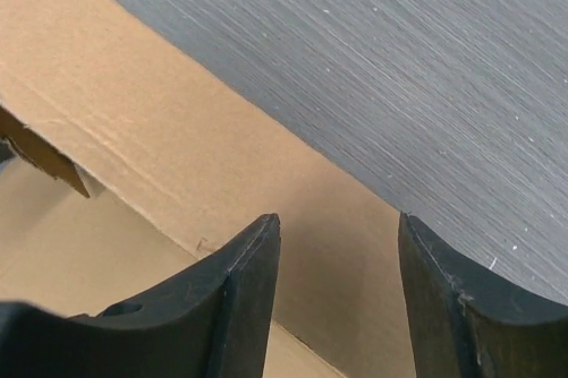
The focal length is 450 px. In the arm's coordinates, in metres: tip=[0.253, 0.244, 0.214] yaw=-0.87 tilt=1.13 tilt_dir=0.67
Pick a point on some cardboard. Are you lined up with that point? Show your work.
Cardboard: at (180, 162)
Going straight down, the gripper lands at: (333, 227)
Offset right in the picture ≈ -0.056 m
Offset up in the picture ≈ 0.022 m
Picture right, in the arm's axes = (cos(yaw), sin(yaw)) = (cos(-0.87), sin(-0.87)) = (0.645, -0.764)
Picture up, in the arm's axes = (-sin(yaw), cos(yaw)) = (0.764, 0.645)
Move = offset right × picture right + offset up × picture up = -0.056 × (0.645, -0.764) + 0.022 × (0.764, 0.645) = (-0.019, 0.057) m
Target = tip + move = (0.253, 0.244) + (-0.019, 0.057) = (0.234, 0.301) m
Distance to move = √((-0.019)² + 0.057²) = 0.060 m
Lined up (within 0.02 m)? 0.060 ≥ 0.02, so no
